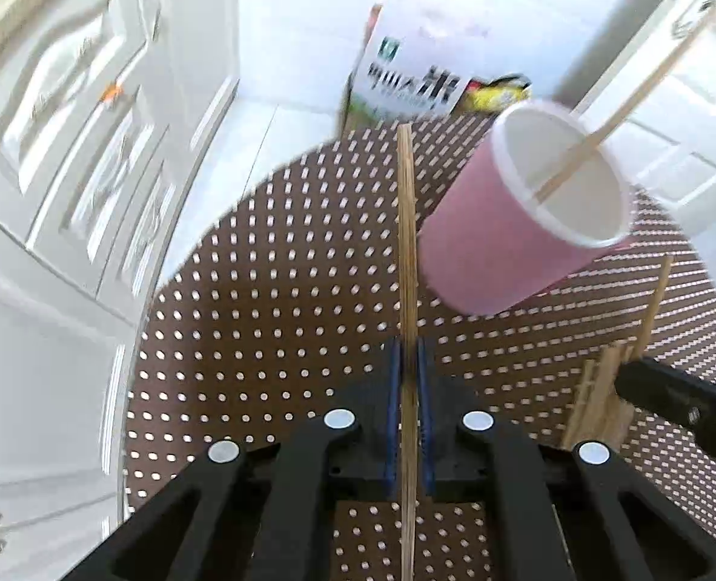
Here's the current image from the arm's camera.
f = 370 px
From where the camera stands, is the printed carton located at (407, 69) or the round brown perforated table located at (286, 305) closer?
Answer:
The round brown perforated table.
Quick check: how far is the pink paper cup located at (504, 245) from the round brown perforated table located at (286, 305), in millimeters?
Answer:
121 mm.
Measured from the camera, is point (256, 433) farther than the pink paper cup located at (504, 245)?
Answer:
Yes.
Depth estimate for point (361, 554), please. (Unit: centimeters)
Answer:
16.9 cm.
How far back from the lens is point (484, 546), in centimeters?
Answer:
17.7 cm.
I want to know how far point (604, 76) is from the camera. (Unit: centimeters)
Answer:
57.6 cm.
